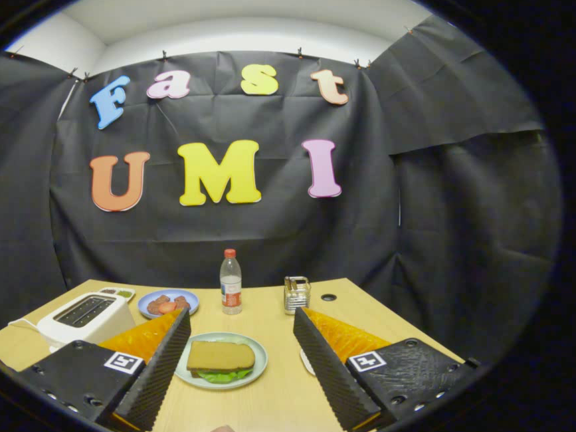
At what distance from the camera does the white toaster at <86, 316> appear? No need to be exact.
I'd estimate 201 mm.
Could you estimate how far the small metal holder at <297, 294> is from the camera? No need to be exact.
That's 600 mm.
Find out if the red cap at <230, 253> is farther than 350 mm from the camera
yes
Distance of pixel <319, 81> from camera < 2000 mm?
yes
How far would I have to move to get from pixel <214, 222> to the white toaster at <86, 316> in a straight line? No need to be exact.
Around 706 mm, point to point.
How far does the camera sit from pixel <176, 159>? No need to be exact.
About 819 mm from the camera.
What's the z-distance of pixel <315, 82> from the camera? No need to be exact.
Roughly 955 mm.
